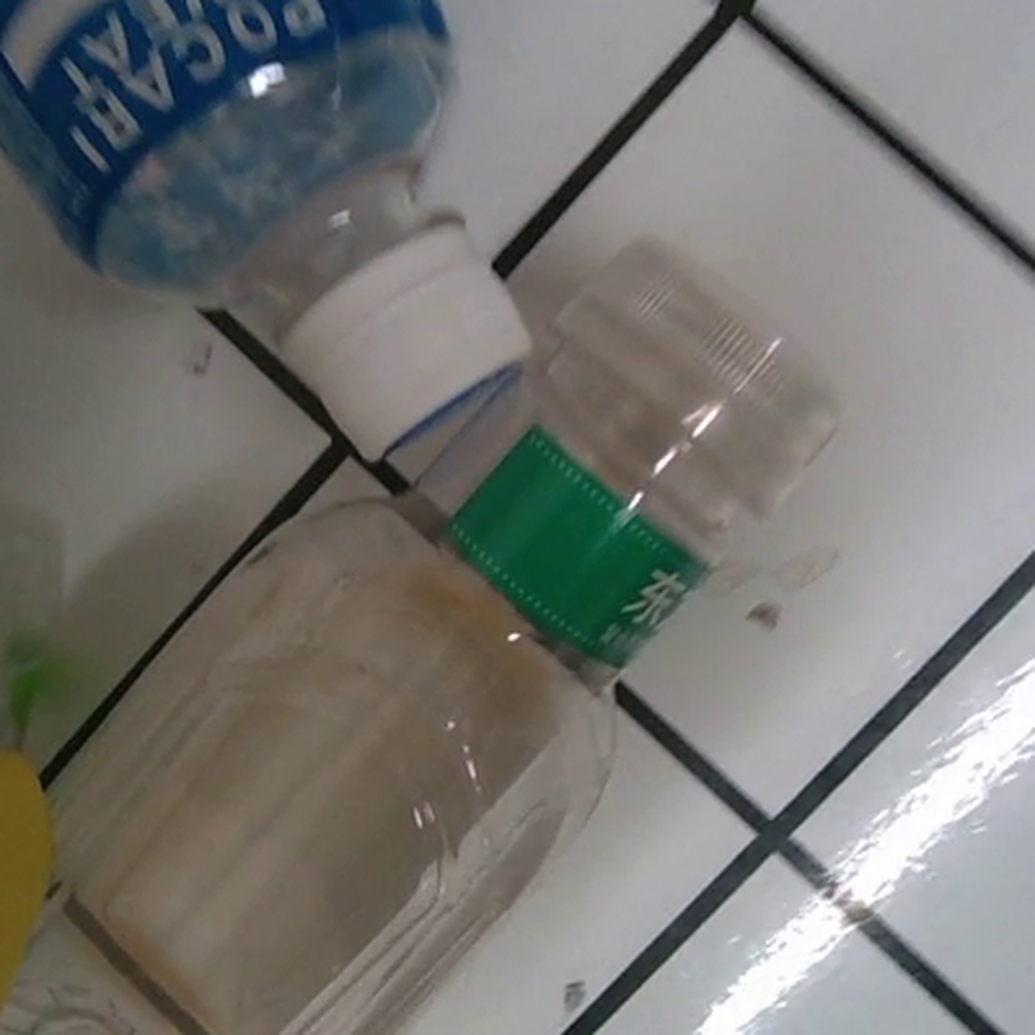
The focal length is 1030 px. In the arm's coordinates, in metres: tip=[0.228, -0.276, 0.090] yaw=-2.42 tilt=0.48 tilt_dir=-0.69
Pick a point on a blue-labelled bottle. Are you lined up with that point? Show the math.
Blue-labelled bottle: at (172, 34)
Spot straight below the gripper: (572, 695)
Error right in the image ≈ -0.045 m
Error up in the image ≈ 0.080 m
Image right, in the arm's axes = (cos(yaw), sin(yaw)) = (cos(-2.42), sin(-2.42)) = (-0.751, -0.661)
Image up, in the arm's axes = (-sin(yaw), cos(yaw)) = (0.661, -0.751)
Move = error right × image right + error up × image up = -0.045 × (-0.751, -0.661) + 0.080 × (0.661, -0.751) = (0.087, -0.030) m
New position = tip + move = (0.228, -0.276) + (0.087, -0.030) = (0.315, -0.306) m
Length of the move = √(0.087² + (-0.030)²) = 0.092 m
Lined up (within 0.02 m)? 0.092 ≥ 0.02, so no
